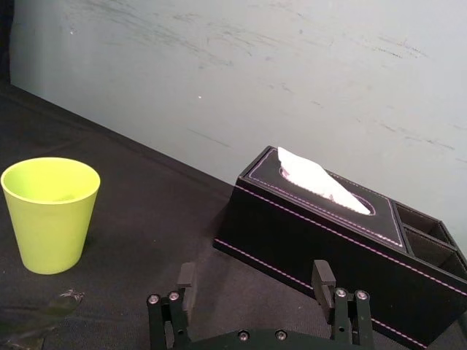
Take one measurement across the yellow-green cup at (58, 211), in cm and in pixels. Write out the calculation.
Actual size: about 9.4 cm
Edge pixels: (43, 157), (73, 265)
Apparent size = sqrt((73 - 43)^2 + (265 - 157)^2) = 112 px
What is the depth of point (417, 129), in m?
0.569
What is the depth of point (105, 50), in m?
0.738
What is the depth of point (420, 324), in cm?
27.2
